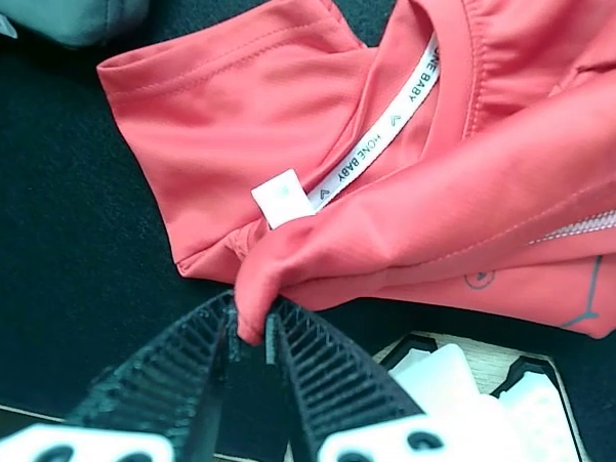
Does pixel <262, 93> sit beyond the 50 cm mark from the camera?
nope

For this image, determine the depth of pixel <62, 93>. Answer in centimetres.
It's roughly 23.0 cm from the lens.

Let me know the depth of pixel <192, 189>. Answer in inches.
Roughly 8.8 in from the viewpoint.

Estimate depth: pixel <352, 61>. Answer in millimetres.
It's roughly 203 mm from the lens.

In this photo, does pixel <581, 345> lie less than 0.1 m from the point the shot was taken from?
nope

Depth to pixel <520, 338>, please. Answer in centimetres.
I'd estimate 23.2 cm.

